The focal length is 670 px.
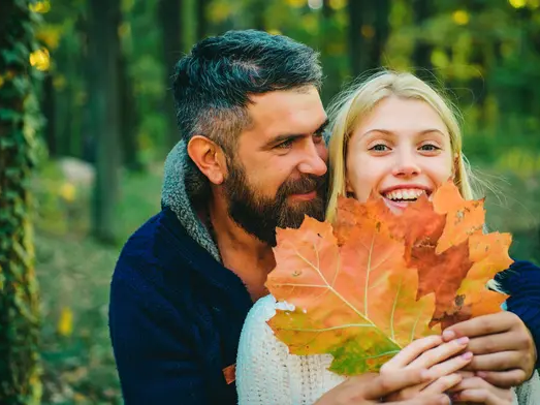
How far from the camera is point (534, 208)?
12.5m

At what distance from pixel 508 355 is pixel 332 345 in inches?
22.7

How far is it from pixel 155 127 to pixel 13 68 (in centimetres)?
2682

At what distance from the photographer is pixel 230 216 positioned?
2.87 metres

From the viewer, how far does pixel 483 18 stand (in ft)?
39.8

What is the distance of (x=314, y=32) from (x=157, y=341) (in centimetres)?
1348

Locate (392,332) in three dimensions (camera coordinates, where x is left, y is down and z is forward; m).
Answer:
(-0.30, 0.31, 1.62)

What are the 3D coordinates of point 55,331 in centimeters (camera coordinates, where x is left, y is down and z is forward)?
(203, 121, 637)

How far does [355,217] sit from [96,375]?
14.0 ft

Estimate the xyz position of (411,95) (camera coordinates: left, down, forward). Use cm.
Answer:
(-49, -37, 234)

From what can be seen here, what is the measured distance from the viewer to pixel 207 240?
103 inches

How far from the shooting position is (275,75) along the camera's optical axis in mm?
2650

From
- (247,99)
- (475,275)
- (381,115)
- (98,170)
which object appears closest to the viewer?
(475,275)

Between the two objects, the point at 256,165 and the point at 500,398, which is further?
the point at 256,165

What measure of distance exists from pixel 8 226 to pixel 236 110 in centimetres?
185

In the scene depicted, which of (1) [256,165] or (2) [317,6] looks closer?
(1) [256,165]

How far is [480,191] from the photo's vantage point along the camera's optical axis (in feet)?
9.21

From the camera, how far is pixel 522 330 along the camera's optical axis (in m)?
2.06

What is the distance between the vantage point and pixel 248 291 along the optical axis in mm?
2628

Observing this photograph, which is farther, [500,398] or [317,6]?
[317,6]

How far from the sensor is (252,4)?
14921 millimetres

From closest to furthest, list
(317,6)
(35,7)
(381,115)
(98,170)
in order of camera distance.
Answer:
(381,115) → (35,7) → (98,170) → (317,6)

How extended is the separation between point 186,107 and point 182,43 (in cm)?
1073
